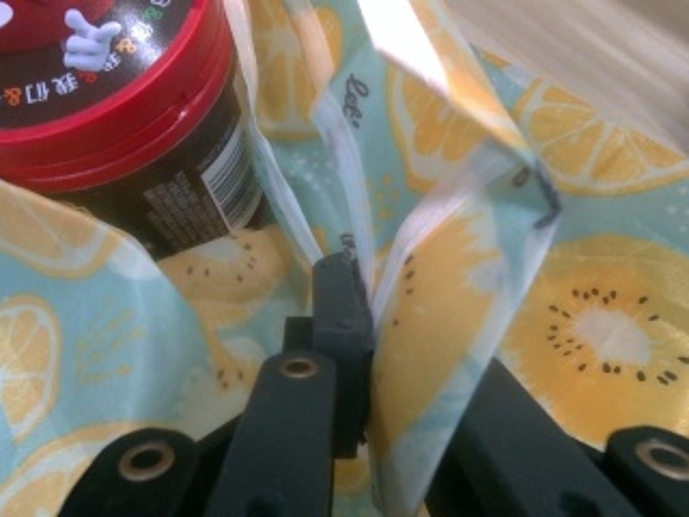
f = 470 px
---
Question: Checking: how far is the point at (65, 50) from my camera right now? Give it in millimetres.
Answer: About 76 mm.

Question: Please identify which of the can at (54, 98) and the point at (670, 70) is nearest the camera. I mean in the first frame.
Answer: The can at (54, 98).

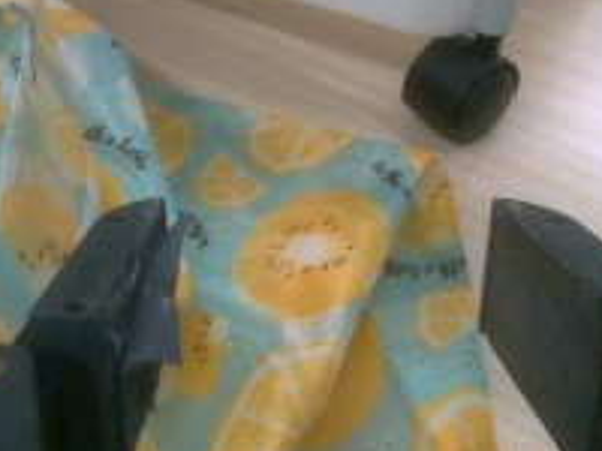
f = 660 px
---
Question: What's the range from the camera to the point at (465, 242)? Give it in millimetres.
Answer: About 226 mm.

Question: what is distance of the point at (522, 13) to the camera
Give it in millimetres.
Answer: About 305 mm.

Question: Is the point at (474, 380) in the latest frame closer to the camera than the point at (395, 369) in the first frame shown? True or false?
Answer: False.

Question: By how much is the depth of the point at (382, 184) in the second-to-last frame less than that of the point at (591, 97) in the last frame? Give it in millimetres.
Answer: 187 mm.

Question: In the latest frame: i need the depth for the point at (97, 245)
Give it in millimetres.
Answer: About 85 mm.

